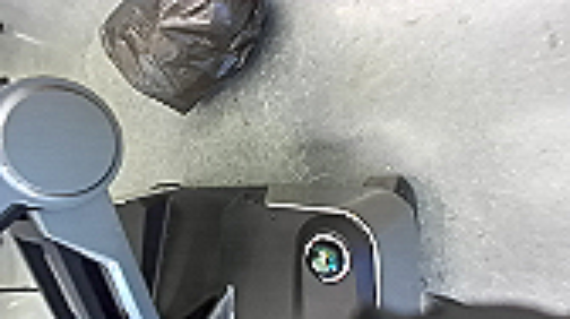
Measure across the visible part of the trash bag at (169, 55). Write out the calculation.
Actual span ≈ 29.5 cm
Endpoints: (110, 55), (249, 55)
Apparent span = 249 - 110 = 139 px
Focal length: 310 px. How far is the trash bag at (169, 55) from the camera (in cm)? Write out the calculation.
Depth = focal length * actual span / apparent span = 310 * 29.5 / 139 = 65.8 cm
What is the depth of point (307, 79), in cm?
67.0
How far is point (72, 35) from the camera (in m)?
1.24
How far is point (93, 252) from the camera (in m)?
0.30
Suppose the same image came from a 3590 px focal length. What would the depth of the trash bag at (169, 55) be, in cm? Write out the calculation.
Depth = focal length * actual span / apparent span = 3590 * 29.5 / 139 = 761.9 cm
